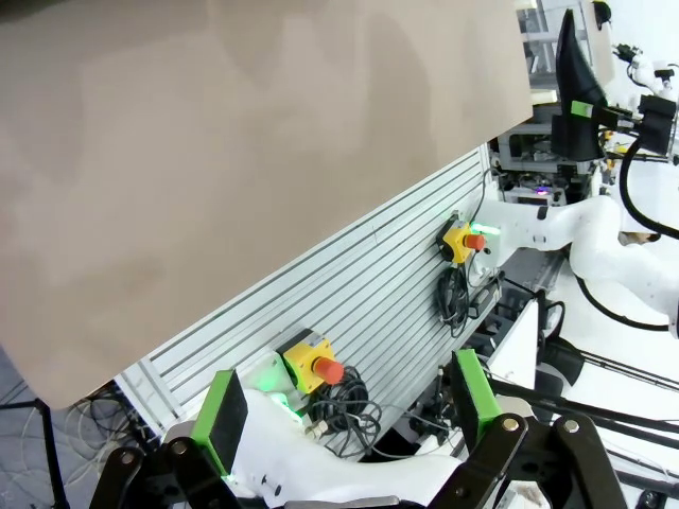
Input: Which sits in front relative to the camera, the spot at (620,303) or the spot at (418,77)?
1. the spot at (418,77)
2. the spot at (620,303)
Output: 1
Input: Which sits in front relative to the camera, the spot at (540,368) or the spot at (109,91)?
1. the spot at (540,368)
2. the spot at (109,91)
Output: 2
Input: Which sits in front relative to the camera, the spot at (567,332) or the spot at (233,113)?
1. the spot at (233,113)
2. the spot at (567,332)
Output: 1
